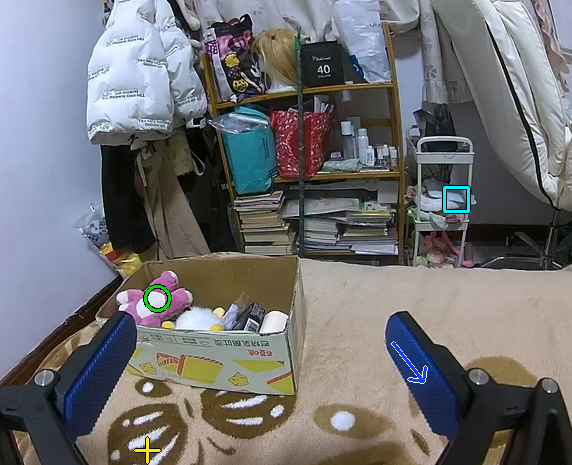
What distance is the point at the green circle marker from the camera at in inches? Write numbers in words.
fourteen inches
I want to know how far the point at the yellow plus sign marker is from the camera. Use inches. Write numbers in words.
ten inches
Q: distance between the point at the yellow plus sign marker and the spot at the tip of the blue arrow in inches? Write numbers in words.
thirteen inches
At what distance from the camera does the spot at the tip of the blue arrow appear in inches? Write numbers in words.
three inches
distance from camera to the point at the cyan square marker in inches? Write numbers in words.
thirty-five inches
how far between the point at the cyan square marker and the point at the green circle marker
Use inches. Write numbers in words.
thirty-seven inches
